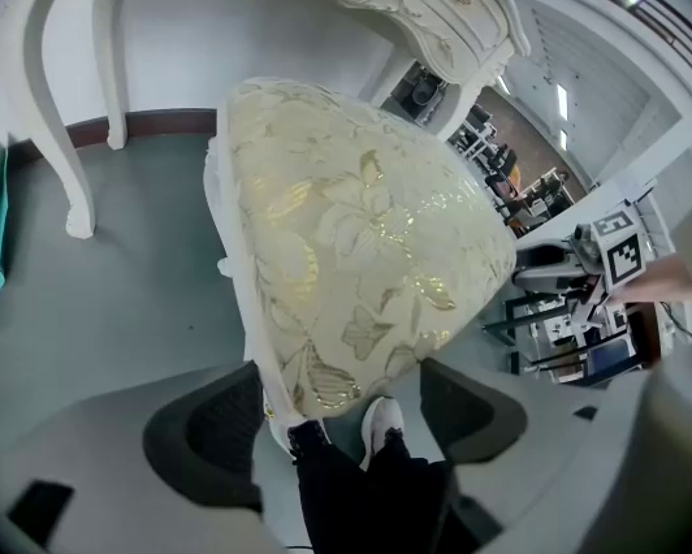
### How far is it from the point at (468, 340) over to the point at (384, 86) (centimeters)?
112.0

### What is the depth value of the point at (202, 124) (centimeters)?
51.9

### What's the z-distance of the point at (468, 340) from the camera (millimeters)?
792

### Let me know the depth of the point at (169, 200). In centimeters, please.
42.1

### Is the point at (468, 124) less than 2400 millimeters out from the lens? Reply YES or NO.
NO.

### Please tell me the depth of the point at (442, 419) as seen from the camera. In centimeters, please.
6.6

